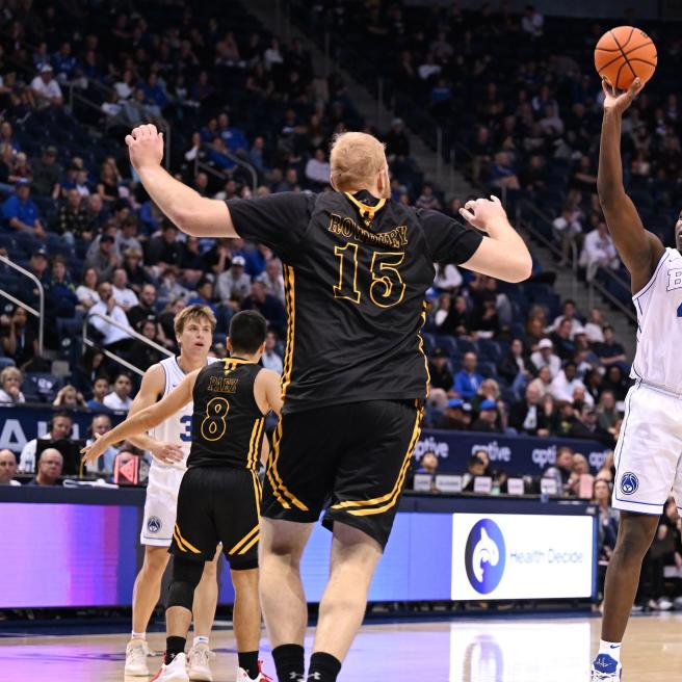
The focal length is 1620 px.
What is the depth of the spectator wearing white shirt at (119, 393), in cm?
1578.9
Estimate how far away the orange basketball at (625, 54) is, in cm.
708.2
